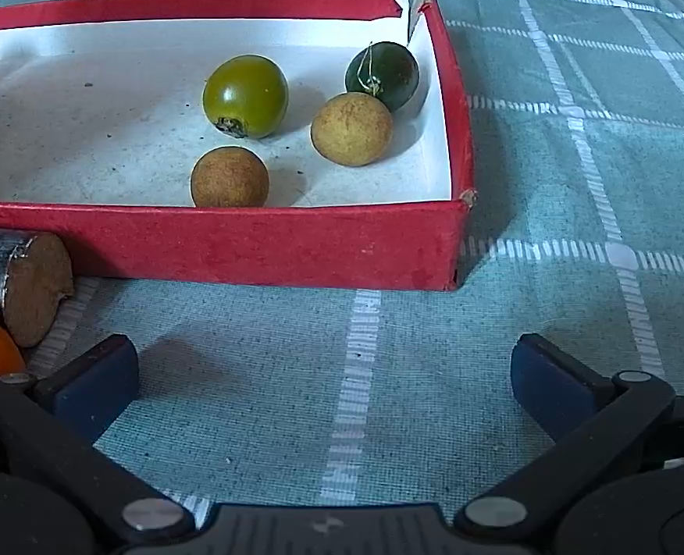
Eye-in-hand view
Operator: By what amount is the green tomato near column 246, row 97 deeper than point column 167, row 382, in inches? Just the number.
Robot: 2.5
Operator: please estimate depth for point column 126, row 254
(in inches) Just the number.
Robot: 6.6
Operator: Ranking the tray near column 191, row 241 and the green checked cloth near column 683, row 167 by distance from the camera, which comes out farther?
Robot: green checked cloth
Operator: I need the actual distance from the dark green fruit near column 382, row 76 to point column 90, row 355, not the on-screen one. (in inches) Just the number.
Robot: 6.4
